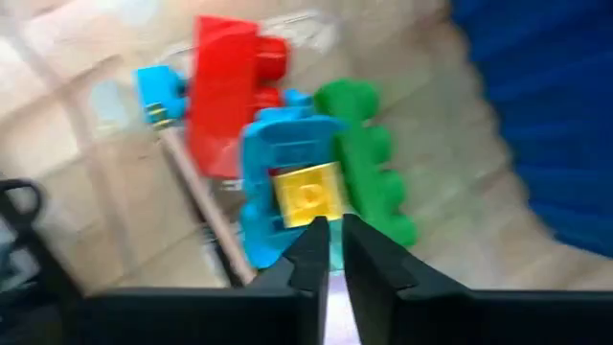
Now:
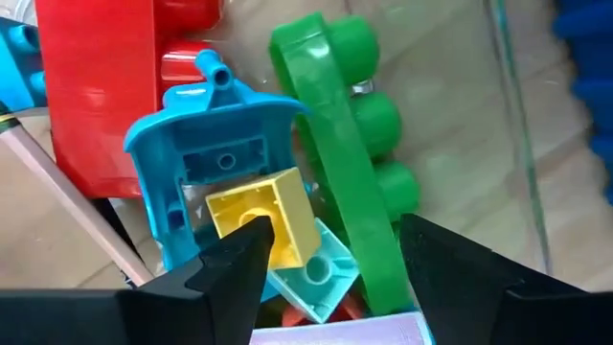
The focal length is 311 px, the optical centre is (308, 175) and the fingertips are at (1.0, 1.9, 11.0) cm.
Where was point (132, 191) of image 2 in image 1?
[230, 173]
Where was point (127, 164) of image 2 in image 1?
[230, 155]
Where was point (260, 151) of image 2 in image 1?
[314, 150]
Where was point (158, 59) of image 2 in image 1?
[251, 96]
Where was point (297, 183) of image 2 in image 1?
[336, 171]
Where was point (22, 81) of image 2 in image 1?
[174, 102]
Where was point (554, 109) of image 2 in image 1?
[487, 146]
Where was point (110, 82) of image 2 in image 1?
[225, 106]
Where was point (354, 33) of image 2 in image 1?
[367, 90]
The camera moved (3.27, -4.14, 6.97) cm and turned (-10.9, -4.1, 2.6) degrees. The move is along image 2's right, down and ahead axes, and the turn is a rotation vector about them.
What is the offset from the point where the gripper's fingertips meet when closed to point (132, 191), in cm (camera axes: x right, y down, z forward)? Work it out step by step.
In image 1: (230, 173)
Lens distortion: small
Without the rotation = (230, 173) rotated by (10.9, 4.1, -2.6) degrees = (251, 117)
Parallax in x = 251 - 132 = 119 px
Pixels from centre = 251 - 308 = -57 px
Depth = (focal length × move right - pixels from centre × move ahead) / parallax = (311 × 3.27 - (-57) × 6.97) / 119 = (1016.97 - (-397.29)) / 119 = 1414.26 / 119 = 11.9 cm
Right of the camera = (x - centre x) × depth / focal length = (132 - 308) × 11.9 / 311 = -6.7 cm
Down from the camera = (y - centre y) × depth / focal length = (191 - 175) × 11.9 / 311 = 0.6 cm
From the fingertips = (right, down, depth) - fingertips = (-6.7, 0.6, 11.9) - (1.0, 1.9, 11.0) = (-7.7, -1.3, 0.9) cm
Would closing now pinch that exact spot? no
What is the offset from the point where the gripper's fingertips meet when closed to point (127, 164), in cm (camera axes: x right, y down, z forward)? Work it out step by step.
In image 1: (230, 155)
Lens distortion: small
Without the rotation = (230, 155) rotated by (10.9, 4.1, -2.6) degrees = (249, 98)
Parallax in x = 249 - 127 = 122 px
Pixels from centre = 249 - 308 = -59 px
Depth = (focal length × move right - pixels from centre × move ahead) / parallax = (311 × 3.27 - (-59) × 6.97) / 122 = (1016.97 - (-411.23)) / 122 = 1428.2 / 122 = 11.7 cm
Right of the camera = (x - centre x) × depth / focal length = (127 - 308) × 11.7 / 311 = -6.8 cm
Down from the camera = (y - centre y) × depth / focal length = (164 - 175) × 11.7 / 311 = -0.4 cm
From the fingertips = (right, down, depth) - fingertips = (-6.8, -0.4, 11.7) - (1.0, 1.9, 11.0) = (-7.8, -2.3, 0.7) cm
Would closing now pinch that exact spot? no
